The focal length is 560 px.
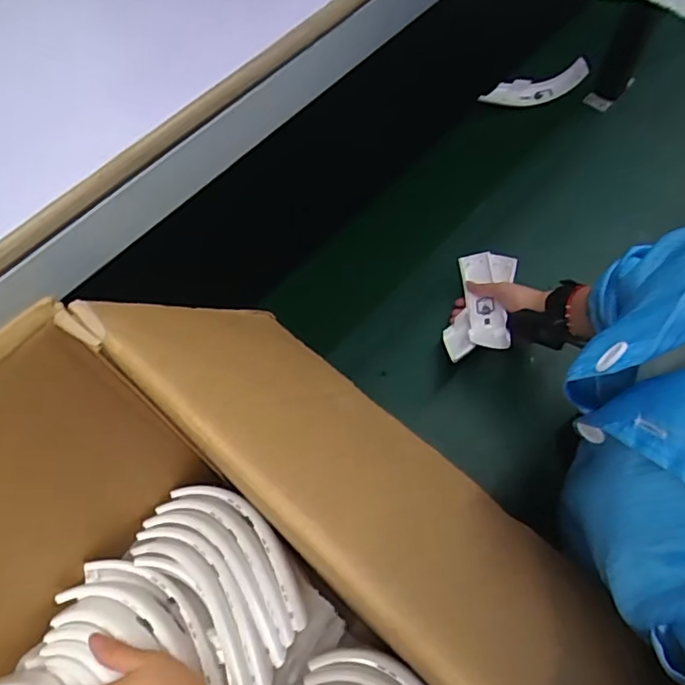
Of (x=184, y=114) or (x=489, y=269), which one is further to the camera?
(x=489, y=269)

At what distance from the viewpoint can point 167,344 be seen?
0.316 meters

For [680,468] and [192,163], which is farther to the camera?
[192,163]

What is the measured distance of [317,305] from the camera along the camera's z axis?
0.852 meters

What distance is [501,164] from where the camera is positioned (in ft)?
2.987

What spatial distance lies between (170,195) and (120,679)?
0.363 m

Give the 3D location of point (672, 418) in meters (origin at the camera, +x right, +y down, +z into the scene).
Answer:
(0.151, 0.035, 0.258)

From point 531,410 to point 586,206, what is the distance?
0.376 meters

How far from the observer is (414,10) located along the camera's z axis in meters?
0.444

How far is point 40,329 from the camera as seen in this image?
0.973 feet

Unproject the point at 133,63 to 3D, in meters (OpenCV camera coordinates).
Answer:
(-0.168, -0.225, 0.454)

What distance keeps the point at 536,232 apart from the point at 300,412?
66.8 cm

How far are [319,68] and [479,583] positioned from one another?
346 millimetres

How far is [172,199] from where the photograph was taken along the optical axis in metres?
0.364

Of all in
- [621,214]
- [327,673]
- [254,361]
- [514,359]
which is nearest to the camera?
[254,361]

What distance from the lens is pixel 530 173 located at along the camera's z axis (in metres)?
0.910

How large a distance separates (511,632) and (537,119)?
0.911 m

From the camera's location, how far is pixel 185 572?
0.488m

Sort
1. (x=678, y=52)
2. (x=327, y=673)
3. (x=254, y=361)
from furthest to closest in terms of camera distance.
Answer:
(x=678, y=52) > (x=327, y=673) > (x=254, y=361)

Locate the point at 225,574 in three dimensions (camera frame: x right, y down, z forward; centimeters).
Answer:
(-10.1, 20.0, 48.5)

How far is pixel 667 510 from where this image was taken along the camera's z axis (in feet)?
0.782

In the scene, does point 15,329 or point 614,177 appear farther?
point 614,177

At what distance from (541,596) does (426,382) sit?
41.0 cm
